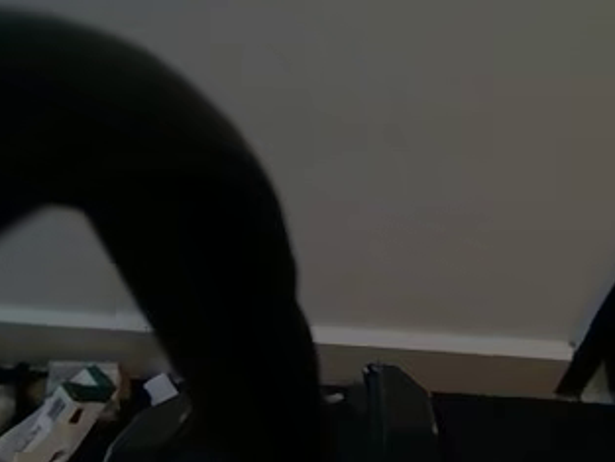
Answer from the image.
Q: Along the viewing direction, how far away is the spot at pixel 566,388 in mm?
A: 799 mm
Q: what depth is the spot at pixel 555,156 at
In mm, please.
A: 585 mm
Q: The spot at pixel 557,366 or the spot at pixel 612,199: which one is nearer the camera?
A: the spot at pixel 612,199
